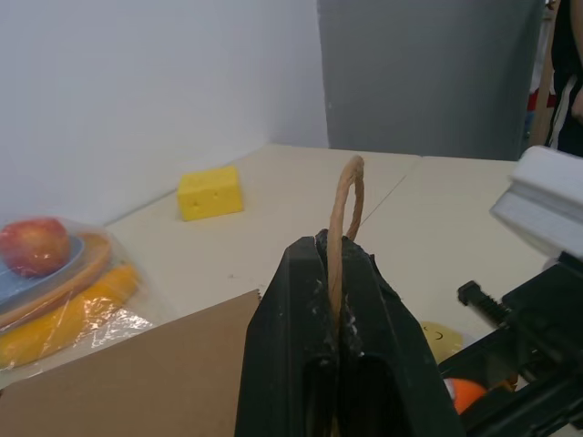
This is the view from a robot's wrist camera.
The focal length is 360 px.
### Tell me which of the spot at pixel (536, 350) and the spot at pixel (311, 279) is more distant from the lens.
The spot at pixel (536, 350).

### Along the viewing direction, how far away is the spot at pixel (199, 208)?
55.6 cm.

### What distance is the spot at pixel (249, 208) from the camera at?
58.9 cm.

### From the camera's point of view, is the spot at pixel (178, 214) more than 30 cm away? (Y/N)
Y.

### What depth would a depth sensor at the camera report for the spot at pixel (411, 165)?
65.1 cm.

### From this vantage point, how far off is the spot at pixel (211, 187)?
54.9 cm.

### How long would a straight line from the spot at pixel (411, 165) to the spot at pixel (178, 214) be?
41.9 cm.

